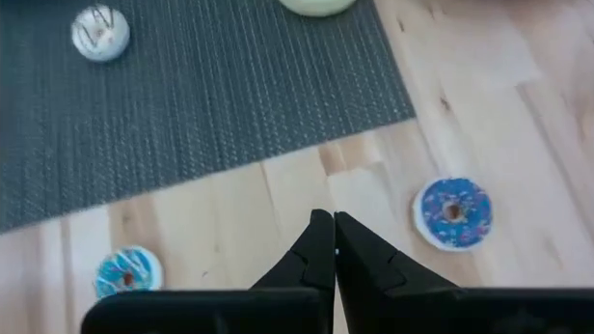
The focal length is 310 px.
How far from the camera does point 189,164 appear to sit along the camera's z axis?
0.828 ft

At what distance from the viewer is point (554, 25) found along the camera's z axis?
0.236 metres

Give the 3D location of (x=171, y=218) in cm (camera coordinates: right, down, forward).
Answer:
(-9.8, 4.0, 24.4)

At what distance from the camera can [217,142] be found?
0.833 ft

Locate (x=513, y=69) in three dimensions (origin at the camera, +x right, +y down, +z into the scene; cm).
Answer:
(16.4, -7.4, 23.2)

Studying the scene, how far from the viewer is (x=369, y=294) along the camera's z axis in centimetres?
6.5

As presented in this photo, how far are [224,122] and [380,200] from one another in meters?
0.138

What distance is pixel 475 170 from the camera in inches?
8.63

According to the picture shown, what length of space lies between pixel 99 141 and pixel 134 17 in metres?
0.123

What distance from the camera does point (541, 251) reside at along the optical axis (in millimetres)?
201

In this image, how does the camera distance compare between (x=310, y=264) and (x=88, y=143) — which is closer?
(x=310, y=264)

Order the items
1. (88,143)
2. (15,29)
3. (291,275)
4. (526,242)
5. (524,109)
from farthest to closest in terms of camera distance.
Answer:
(15,29) > (88,143) > (524,109) > (526,242) > (291,275)

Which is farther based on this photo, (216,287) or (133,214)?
(133,214)

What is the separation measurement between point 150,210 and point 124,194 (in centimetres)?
2.8

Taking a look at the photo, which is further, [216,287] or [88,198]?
[88,198]

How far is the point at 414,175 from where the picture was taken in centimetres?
22.5

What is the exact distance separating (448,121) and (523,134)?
5.2cm

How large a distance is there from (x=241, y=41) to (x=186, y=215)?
0.508ft

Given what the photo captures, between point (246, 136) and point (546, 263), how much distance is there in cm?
22.7

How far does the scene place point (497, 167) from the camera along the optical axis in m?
0.218

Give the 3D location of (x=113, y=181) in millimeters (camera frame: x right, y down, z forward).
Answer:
(-152, 12, 259)

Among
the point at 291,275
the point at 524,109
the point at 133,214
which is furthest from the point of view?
the point at 133,214

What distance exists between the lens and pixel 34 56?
0.997 feet
